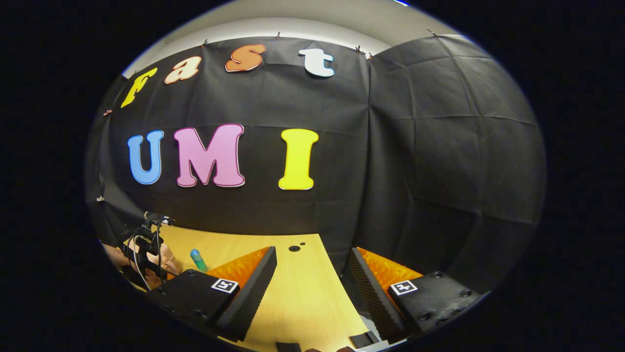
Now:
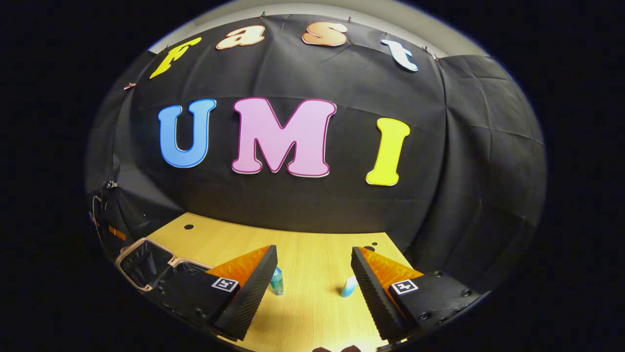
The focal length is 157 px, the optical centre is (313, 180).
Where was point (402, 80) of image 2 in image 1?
[313, 89]
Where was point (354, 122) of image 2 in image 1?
[261, 137]
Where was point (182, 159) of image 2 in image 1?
[145, 177]
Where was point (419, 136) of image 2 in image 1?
[332, 139]
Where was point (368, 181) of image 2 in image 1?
[281, 186]
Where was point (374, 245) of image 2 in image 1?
[301, 245]
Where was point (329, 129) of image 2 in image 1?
[240, 147]
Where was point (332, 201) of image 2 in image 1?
[253, 206]
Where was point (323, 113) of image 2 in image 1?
[233, 135]
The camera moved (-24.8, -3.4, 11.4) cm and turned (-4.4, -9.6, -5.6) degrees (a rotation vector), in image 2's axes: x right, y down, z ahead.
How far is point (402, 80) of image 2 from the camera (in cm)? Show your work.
Match in image 1: (313, 89)
Lens distortion: too large to triangulate
Depth ≈ 49.6 cm
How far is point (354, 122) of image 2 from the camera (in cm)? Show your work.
Match in image 1: (261, 137)
Lens distortion: too large to triangulate
Depth ≈ 52.9 cm
